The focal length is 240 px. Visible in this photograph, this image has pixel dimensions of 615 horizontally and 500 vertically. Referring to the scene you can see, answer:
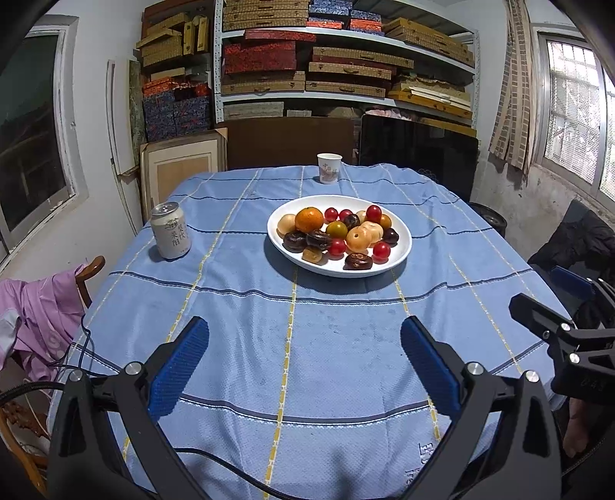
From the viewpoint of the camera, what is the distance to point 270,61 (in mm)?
1028

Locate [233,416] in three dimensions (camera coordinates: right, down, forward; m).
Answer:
(-0.067, 0.154, 0.179)

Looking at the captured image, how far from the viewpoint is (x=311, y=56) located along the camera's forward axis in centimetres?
113.0

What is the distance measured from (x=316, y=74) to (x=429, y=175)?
103.3 cm

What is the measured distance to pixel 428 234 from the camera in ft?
1.496

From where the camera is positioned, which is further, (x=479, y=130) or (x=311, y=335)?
(x=479, y=130)

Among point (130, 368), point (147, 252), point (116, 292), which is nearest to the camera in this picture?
point (130, 368)

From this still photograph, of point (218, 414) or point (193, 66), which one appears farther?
point (193, 66)

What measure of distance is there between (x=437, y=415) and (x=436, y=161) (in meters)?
1.680

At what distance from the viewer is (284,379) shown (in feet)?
0.723

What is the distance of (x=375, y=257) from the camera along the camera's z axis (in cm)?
36.8

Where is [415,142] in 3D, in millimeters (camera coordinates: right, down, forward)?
(740, -744, 1327)

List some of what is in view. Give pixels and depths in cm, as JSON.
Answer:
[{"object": "blue cloth", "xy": [315, 346], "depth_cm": 25.7}]

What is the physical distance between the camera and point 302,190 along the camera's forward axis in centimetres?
63.4

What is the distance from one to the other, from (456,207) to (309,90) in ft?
3.867

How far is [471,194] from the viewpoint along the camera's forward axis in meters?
1.573

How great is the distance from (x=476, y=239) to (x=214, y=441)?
1.965 ft

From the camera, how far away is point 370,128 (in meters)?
1.284
